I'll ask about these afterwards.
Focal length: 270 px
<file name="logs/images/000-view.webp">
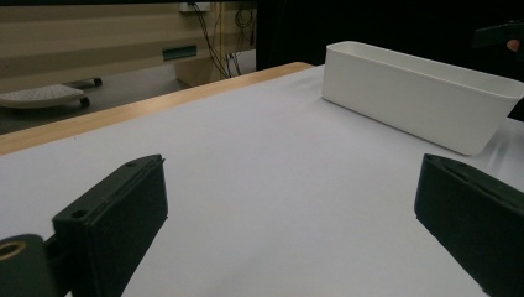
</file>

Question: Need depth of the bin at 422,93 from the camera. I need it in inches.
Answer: 15.0

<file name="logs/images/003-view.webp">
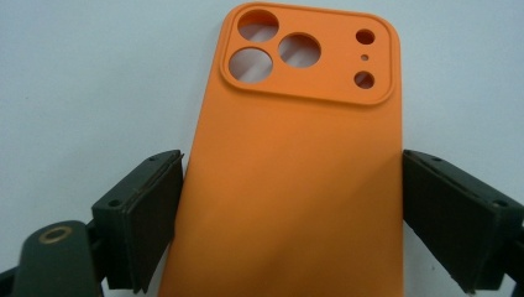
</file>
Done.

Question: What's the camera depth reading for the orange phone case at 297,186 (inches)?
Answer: 3.3

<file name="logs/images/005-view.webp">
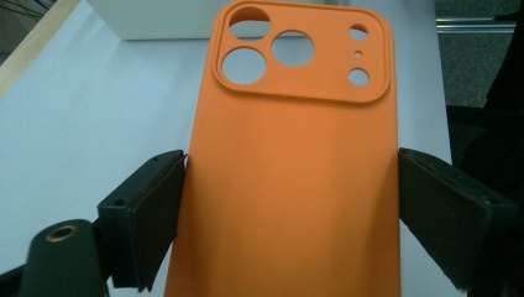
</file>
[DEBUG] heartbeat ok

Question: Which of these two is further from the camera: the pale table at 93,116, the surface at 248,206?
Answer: pale table at 93,116

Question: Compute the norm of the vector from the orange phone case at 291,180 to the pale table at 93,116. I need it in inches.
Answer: 11.5

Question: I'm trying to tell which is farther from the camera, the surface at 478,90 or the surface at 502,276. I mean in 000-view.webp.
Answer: surface at 478,90

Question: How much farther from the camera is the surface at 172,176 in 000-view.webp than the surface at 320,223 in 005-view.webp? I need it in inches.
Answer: 8.6

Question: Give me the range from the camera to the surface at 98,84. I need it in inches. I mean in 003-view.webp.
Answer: 4.7

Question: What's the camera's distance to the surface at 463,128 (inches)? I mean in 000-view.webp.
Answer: 14.2

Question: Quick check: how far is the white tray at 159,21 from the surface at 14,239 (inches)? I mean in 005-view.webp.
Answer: 10.3

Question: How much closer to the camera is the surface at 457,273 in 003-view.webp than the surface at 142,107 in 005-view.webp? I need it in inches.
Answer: 8.9

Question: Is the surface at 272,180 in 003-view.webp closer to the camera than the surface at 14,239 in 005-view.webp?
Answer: yes

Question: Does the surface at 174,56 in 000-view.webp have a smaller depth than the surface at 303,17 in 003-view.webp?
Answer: no

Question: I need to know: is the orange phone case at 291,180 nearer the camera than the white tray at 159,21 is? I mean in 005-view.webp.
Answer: yes

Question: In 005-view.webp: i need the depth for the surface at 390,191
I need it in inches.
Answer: 3.4

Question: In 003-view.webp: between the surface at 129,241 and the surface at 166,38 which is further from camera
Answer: surface at 166,38

